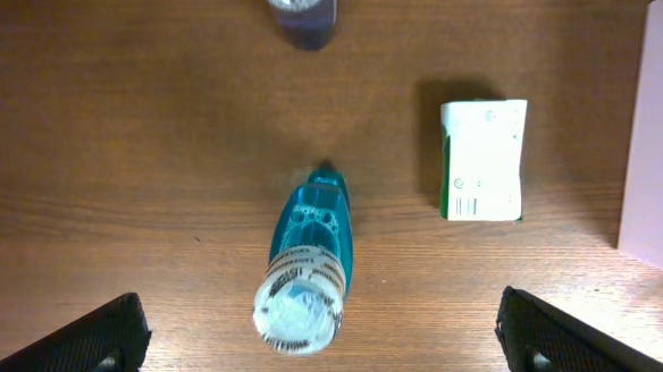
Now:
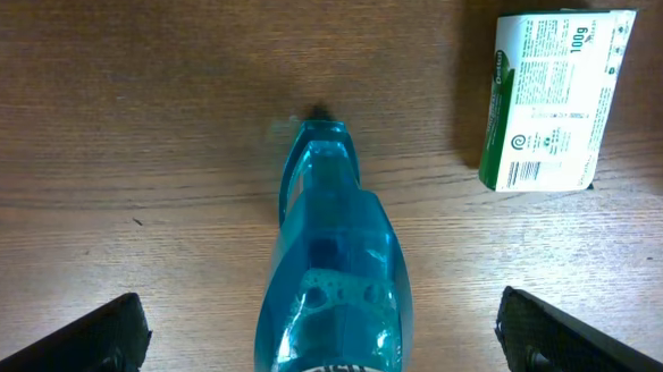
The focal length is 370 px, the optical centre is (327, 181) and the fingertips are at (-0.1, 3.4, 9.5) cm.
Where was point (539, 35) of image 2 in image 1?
[462, 114]
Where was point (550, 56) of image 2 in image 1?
[471, 127]
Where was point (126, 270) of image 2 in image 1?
[184, 277]
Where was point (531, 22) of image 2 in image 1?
[456, 106]
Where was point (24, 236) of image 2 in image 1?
[120, 246]
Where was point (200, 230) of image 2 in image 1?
[240, 248]
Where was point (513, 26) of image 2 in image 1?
[446, 109]
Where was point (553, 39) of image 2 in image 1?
[472, 116]
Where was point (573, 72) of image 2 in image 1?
[489, 137]
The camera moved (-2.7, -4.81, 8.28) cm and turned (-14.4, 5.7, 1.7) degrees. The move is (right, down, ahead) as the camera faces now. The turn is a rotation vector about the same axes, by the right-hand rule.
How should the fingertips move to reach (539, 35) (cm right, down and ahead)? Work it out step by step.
In image 1: (462, 114)
Lens distortion: small
With the camera's turn undone = (462, 114) rotated by (14.4, -5.7, -1.7) degrees = (427, 11)
Disparity in x = 427 - 539 = -112 px
Pixels from centre = 427 - 327 = 100 px
Depth = (focal length · move right - pixels from centre · move ahead) / disparity = (370 · (-2.7) - 100 · 8.28) / (-112) = (-999 - 828) / (-112) = -1827 / (-112) = 16.3 cm
Right of the camera ≈ 9.5 cm
Down from the camera ≈ -6.5 cm
Offset = (right, down, depth) - fingertips = (9.5, -6.5, 16.3) - (-0.1, 3.4, 9.5) = (9.6, -9.9, 6.8) cm
Is that point where the fingertips would close? no
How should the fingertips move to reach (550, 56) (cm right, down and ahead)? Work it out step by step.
In image 1: (471, 127)
Lens distortion: small
With the camera's turn undone = (471, 127) rotated by (14.4, -5.7, -1.7) degrees = (435, 26)
Disparity in x = 435 - 550 = -115 px
Pixels from centre = 435 - 327 = 108 px
Depth = (focal length · move right - pixels from centre · move ahead) / disparity = (370 · (-2.7) - 108 · 8.28) / (-115) = (-999 - 894.24) / (-115) = -1893.24 / (-115) = 16.5 cm
Right of the camera = (x - centre x) · depth / focal length = (550 - 327) · 16.5 / 370 = 9.9 cm
Down from the camera = (y - centre y) · depth / focal length = (56 - 181) · 16.5 / 370 = -5.6 cm
Offset = (right, down, depth) - fingertips = (9.9, -5.6, 16.5) - (-0.1, 3.4, 9.5) = (10.0, -9.0, 7.0) cm
Is that point where the fingertips would close? no
